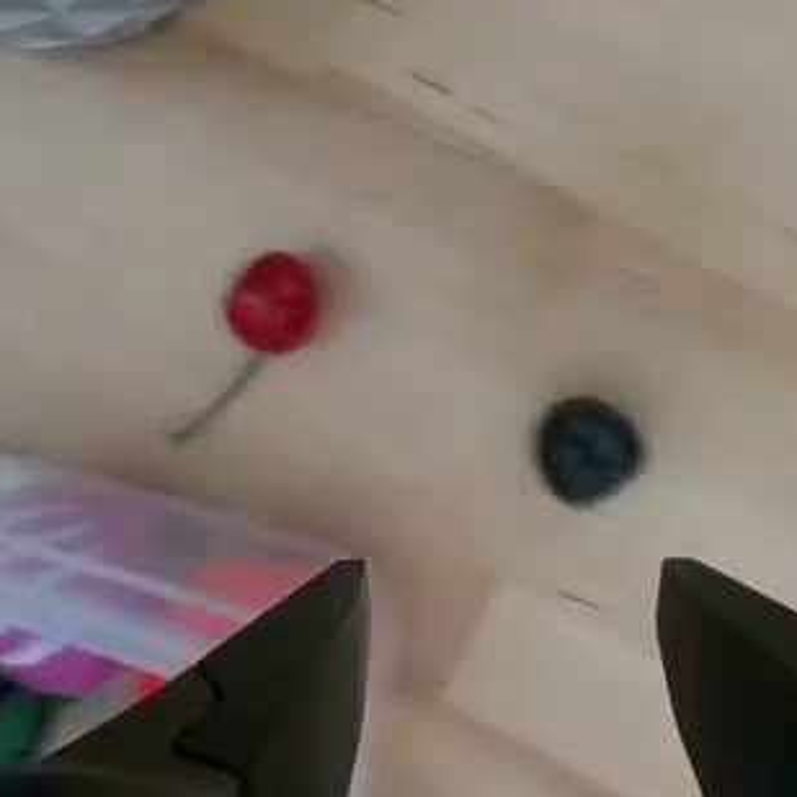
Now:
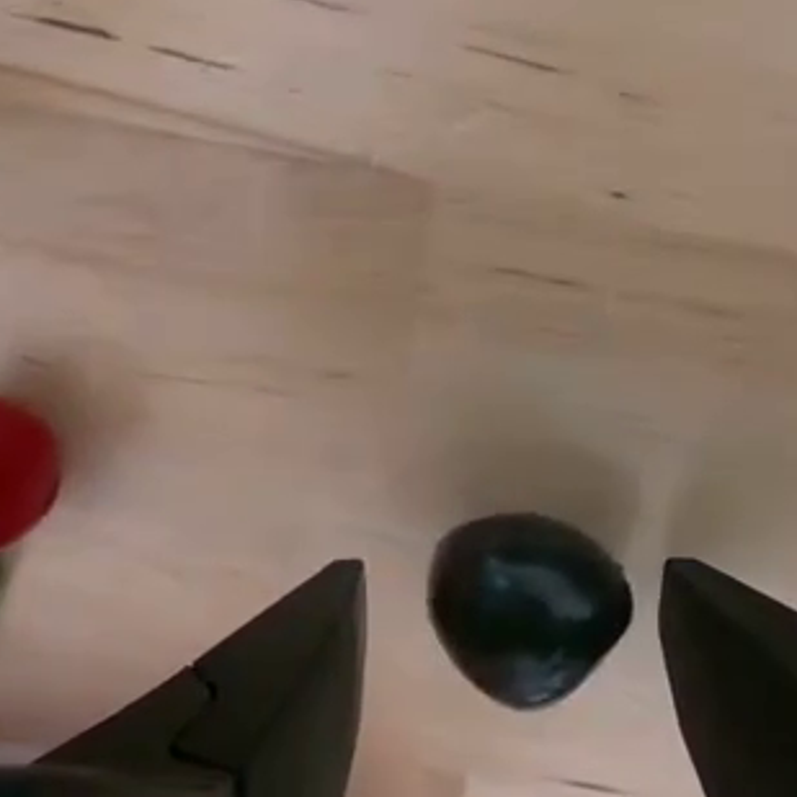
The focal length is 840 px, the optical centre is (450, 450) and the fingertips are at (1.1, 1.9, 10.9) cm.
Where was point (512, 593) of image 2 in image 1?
[579, 436]
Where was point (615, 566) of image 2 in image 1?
[635, 432]
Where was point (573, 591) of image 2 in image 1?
[613, 441]
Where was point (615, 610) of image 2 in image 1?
[634, 455]
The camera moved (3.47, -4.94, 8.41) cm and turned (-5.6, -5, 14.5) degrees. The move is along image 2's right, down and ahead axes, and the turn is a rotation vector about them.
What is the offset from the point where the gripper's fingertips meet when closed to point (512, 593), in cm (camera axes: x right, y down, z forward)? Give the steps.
Match in image 1: (579, 436)
Lens distortion: small
Corrected for the turn = (579, 436) rotated by (5.6, 5, -14.5) degrees = (638, 311)
Disparity in y = 311 - 593 = -282 px
Pixels from centre = 311 - 450 = -139 px
Depth = (focal length × move down - pixels from centre × move ahead) / disparity = (840 × (-4.94) - (-139) × 8.41) / (-282) = (-4149.6 - (-1168.99)) / (-282) = -2980.61 / (-282) = 10.6 cm
Right of the camera = (x - centre x) × depth / focal length = (512 - 450) × 10.6 / 840 = 0.8 cm
Down from the camera = (y - centre y) × depth / focal length = (593 - 450) × 10.6 / 840 = 1.8 cm
From the fingertips = (right, down, depth) - fingertips = (0.8, 1.8, 10.6) - (1.1, 1.9, 10.9) = (-0.3, -0.1, -0.3) cm
If I closed now, would that point be between the fingertips? yes
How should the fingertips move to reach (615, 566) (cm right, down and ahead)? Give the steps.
Match in image 1: (635, 432)
Lens distortion: small
Corrected for the turn = (635, 432) rotated by (5.6, 5, -14.5) degrees = (694, 292)
Disparity in y = 292 - 566 = -274 px
Pixels from centre = 292 - 450 = -158 px
Depth = (focal length × move down - pixels from centre × move ahead) / disparity = (840 × (-4.94) - (-158) × 8.41) / (-274) = (-4149.6 - (-1328.78)) / (-274) = -2820.82 / (-274) = 10.3 cm
Right of the camera = (x - centre x) × depth / focal length = (615 - 450) × 10.3 / 840 = 2.0 cm
Down from the camera = (y - centre y) × depth / focal length = (566 - 450) × 10.3 / 840 = 1.4 cm
From the fingertips = (right, down, depth) - fingertips = (2.0, 1.4, 10.3) - (1.1, 1.9, 10.9) = (0.9, -0.5, -0.6) cm
If I closed now, would that point be between the fingertips? yes
